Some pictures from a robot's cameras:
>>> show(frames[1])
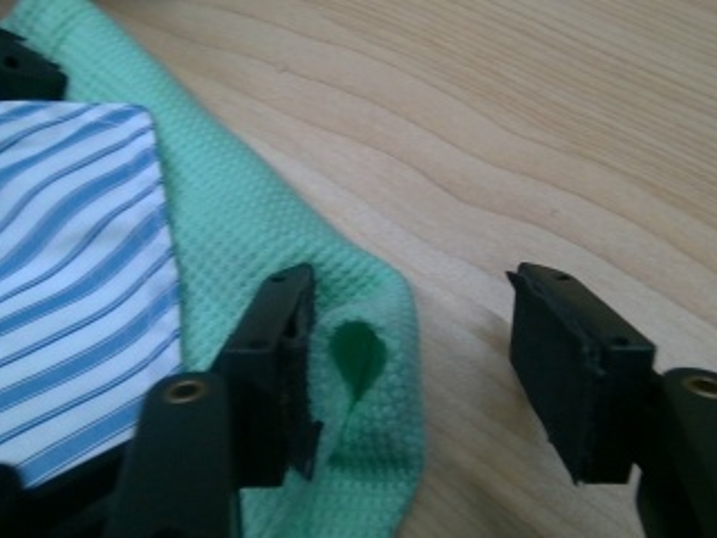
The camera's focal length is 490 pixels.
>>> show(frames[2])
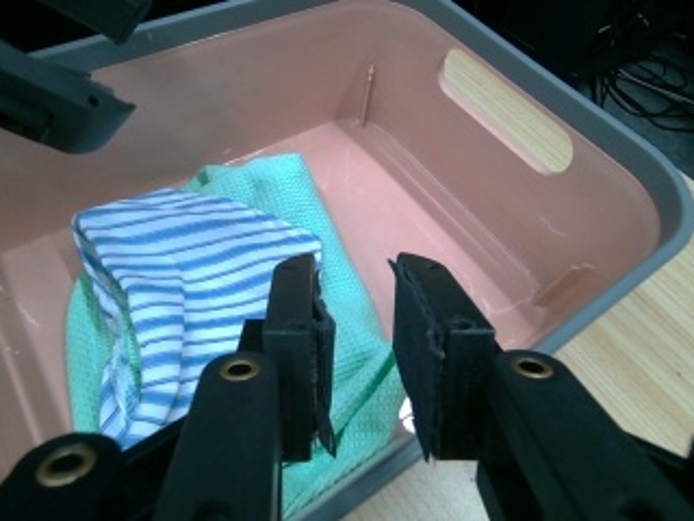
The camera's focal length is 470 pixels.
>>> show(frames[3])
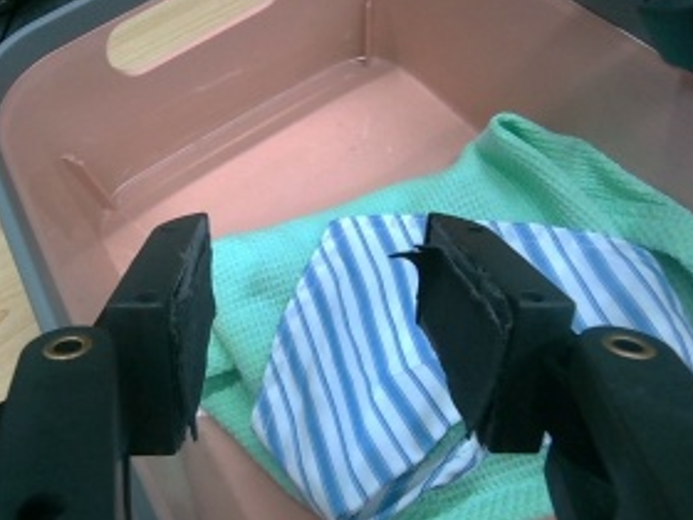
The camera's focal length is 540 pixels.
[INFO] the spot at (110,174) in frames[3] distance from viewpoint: 24 cm.
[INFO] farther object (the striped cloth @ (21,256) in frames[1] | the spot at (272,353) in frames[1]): The striped cloth @ (21,256) in frames[1].
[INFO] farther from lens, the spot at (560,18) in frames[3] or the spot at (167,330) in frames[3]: The spot at (560,18) in frames[3].
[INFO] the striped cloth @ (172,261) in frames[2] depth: 20 cm.
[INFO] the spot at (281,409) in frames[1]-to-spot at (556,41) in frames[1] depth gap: 8 cm.
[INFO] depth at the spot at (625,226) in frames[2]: 20 cm.
